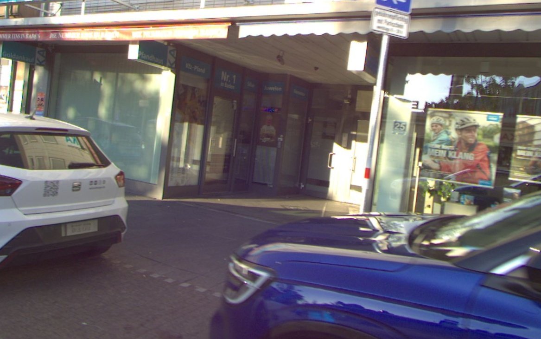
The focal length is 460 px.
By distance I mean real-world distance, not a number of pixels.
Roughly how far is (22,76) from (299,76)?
6944 mm

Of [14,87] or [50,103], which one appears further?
[14,87]

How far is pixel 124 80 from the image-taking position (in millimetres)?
9813

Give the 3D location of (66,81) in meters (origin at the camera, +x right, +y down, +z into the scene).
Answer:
(-4.91, -2.04, 10.78)

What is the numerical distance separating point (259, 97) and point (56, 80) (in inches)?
196

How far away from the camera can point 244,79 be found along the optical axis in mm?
10837

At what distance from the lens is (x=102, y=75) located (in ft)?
33.2

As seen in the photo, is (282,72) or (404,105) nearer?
(404,105)

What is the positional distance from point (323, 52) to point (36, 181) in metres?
5.55

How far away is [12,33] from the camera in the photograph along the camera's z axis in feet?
30.1

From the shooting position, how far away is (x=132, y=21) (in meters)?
7.25

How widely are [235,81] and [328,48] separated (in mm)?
3477

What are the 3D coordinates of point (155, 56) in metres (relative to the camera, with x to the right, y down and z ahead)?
(-2.08, -1.97, 8.15)

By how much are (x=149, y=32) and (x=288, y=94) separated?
14.9 ft

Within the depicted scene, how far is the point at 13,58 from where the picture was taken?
993 centimetres

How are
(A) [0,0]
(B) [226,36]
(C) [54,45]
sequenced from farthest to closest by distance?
1. (C) [54,45]
2. (A) [0,0]
3. (B) [226,36]

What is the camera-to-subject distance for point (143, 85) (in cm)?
1415

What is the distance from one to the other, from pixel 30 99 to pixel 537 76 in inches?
423

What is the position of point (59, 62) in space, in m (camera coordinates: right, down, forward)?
(-5.17, -2.50, 10.90)

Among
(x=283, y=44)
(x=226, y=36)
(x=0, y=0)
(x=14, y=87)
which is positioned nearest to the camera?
(x=226, y=36)

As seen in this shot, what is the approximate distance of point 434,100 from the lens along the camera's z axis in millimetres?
11965

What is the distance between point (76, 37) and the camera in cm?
822

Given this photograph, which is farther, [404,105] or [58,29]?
[58,29]
